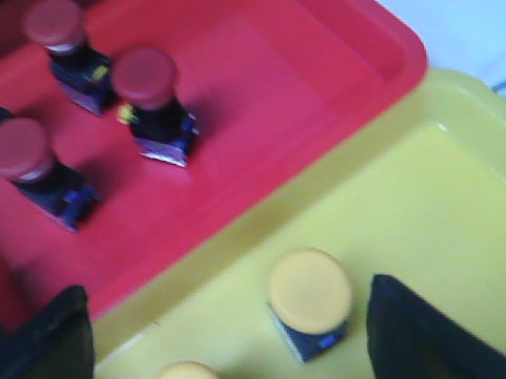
If someone who confuses left with right were asked to point at the object on the left here, which would they point at, the red button at (x=144, y=72) or the yellow button at (x=309, y=290)?
=> the yellow button
Is a leftward sweep from the image centre the one that risks meeting the yellow tray at (x=441, y=198)?
=> no
Which direction, right or left, in the camera's frame, would you tell someone to slide the gripper so it sits level with the red button at (x=144, y=72) side to side?
=> left
